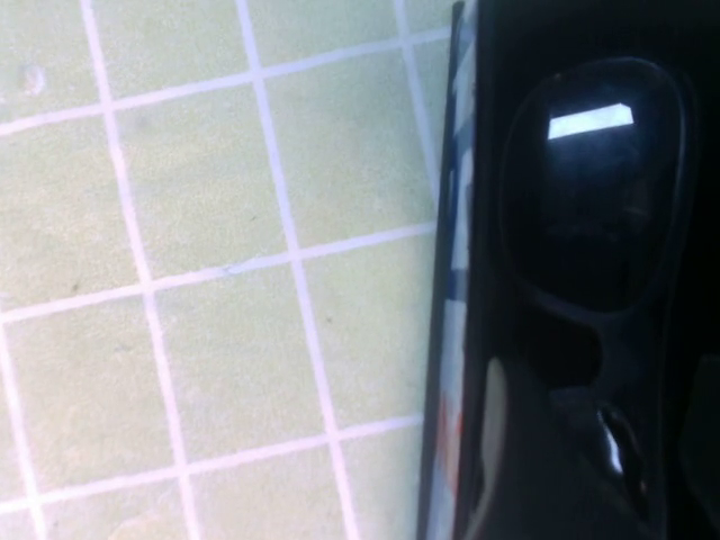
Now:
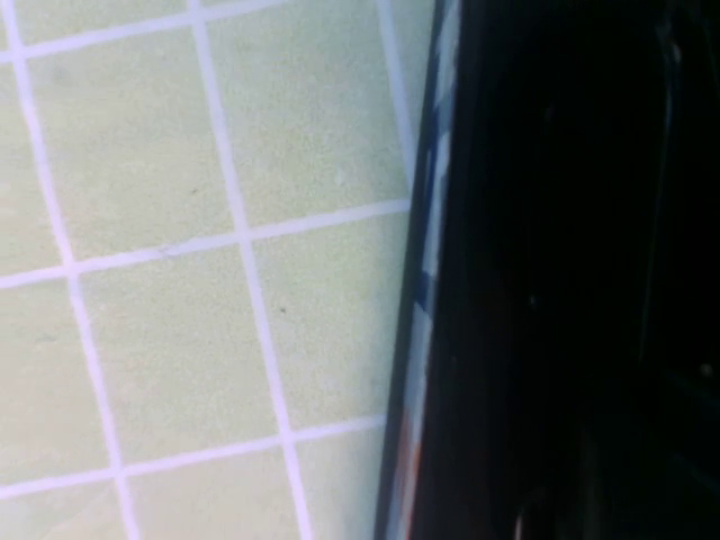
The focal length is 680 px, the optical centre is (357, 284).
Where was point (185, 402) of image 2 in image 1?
[242, 403]
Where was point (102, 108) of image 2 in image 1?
[178, 151]
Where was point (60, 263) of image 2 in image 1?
[138, 282]
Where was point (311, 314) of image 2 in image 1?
[353, 323]
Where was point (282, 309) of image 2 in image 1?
[329, 320]
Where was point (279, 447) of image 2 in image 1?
[326, 445]
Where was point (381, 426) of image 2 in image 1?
[418, 422]
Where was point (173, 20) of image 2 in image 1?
[238, 79]
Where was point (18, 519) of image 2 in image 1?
[90, 515]
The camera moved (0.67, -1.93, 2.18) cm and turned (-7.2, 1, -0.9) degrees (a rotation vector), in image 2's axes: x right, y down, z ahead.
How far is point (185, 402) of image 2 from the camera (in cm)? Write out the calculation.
Same point in image 1: (242, 403)
Lens distortion: small
With the camera's turn undone = (242, 403) rotated by (7.2, -1, 0.9) degrees = (230, 315)
Parallax in y = 315 - 402 = -87 px
Pixels from centre = 315 - 284 = 31 px
Depth = (focal length * move down - pixels from centre * move ahead) / parallax = (680 * (-1.93) - 31 * 2.18) / (-87) = (-1312.4 - 67.58) / (-87) = -1379.98 / (-87) = 15.9 cm
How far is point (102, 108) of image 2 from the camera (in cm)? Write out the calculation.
Same point in image 1: (178, 151)
Lens distortion: small
With the camera's turn undone = (178, 151) rotated by (7.2, -1, 0.9) degrees = (162, 56)
Parallax in x = 162 - 102 = 60 px
Pixels from centre = 162 - 357 = -195 px
Depth = (focal length * move right - pixels from centre * move ahead) / parallax = (680 * 0.67 - (-195) * 2.18) / 60 = (455.6 - (-425.1)) / 60 = 880.7 / 60 = 14.7 cm
